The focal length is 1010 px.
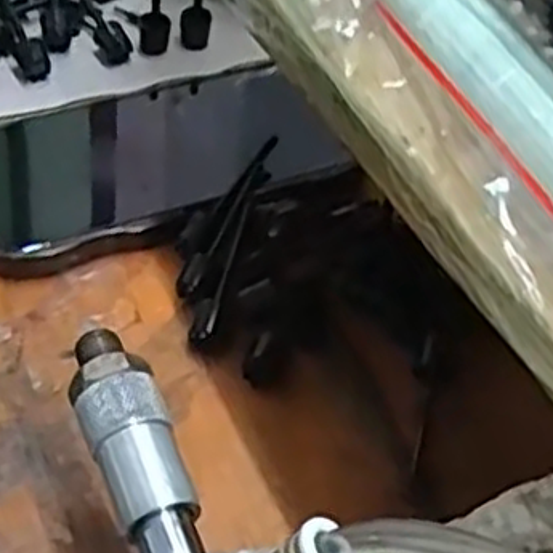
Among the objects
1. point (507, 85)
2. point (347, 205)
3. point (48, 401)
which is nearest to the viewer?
point (507, 85)

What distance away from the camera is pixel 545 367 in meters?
0.22

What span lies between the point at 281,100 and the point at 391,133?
0.32 meters

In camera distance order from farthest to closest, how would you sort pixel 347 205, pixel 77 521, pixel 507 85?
1. pixel 347 205
2. pixel 77 521
3. pixel 507 85

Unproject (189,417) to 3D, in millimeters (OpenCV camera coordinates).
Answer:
(-30, 49, 352)

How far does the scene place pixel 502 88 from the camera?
24.7cm

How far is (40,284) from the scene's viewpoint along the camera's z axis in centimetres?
37.9

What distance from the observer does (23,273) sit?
0.38m

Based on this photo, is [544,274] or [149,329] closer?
[544,274]

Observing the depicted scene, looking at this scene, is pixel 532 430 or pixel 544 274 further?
pixel 532 430

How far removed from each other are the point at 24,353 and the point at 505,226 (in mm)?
197

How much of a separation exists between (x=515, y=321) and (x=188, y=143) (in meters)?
0.37

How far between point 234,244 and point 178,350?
0.05 metres

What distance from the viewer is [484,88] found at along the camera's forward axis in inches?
9.82

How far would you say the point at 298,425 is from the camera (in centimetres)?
35.9

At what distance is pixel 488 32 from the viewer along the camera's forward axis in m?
0.26

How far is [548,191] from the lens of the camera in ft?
0.75

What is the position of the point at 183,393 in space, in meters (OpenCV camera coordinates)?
(-0.033, 0.042, 0.357)

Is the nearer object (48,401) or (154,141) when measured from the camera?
(48,401)

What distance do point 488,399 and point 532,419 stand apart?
0.02 meters

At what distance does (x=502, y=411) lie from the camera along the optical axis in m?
0.35

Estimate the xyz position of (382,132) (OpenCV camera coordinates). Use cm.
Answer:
(2.6, -3.6, 25.7)

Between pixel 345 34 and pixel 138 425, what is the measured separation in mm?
119
